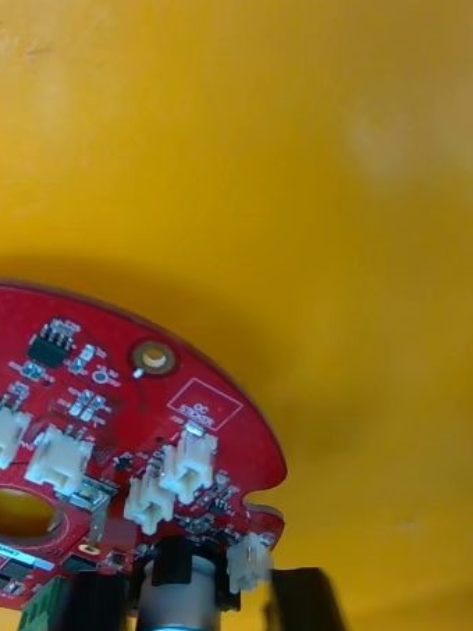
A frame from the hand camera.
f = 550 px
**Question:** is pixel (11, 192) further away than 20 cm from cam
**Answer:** No.

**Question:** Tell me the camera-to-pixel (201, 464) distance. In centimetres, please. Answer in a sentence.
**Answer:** Its depth is about 8.5 cm.

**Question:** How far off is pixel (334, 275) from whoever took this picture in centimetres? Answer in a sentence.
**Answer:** Its depth is about 9.5 cm.

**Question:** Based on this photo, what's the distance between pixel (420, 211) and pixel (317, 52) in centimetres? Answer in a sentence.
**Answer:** The distance is about 3.1 cm.

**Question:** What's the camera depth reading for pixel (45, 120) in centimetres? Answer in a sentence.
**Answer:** I'd say 7.5 cm.

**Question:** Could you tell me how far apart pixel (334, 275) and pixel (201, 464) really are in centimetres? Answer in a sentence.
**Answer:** It comes to 3.9 cm.

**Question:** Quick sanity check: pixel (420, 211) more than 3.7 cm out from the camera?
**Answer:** Yes.

